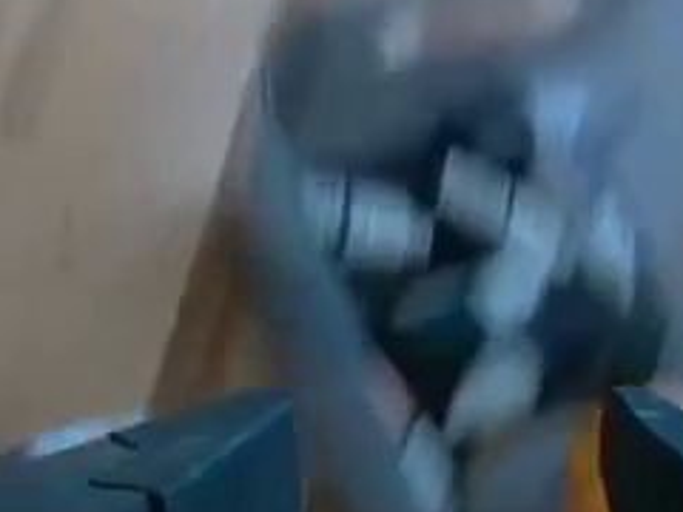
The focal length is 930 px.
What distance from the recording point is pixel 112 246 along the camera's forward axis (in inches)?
9.18

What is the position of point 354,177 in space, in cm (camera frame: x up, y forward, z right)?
(2.0, 24.1, 0.4)

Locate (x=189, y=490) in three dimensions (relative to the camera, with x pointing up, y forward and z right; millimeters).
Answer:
(-17, 68, -11)

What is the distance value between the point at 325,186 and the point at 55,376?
8.1cm

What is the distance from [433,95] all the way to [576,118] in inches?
1.65

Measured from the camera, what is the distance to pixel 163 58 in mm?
251

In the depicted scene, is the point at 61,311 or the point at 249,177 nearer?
the point at 61,311

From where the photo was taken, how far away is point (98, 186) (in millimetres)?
236

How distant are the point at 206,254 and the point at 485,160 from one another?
7.8cm

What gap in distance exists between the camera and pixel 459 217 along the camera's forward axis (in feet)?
0.793

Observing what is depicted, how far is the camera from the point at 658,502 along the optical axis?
0.286 ft

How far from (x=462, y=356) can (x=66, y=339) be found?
9.7 cm

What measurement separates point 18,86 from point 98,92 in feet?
0.064

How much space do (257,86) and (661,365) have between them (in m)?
0.136

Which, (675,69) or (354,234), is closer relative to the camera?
(354,234)

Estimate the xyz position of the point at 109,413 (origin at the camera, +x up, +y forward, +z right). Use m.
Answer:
(-0.038, 0.222, -0.055)

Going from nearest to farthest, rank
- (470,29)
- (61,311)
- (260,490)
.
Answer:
(260,490) < (61,311) < (470,29)

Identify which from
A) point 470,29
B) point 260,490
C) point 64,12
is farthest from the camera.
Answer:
point 470,29

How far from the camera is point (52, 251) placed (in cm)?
22.8

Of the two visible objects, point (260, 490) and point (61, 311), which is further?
point (61, 311)

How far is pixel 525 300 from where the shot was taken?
0.243 m

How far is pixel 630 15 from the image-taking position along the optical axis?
289 mm

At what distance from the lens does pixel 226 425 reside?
0.090m
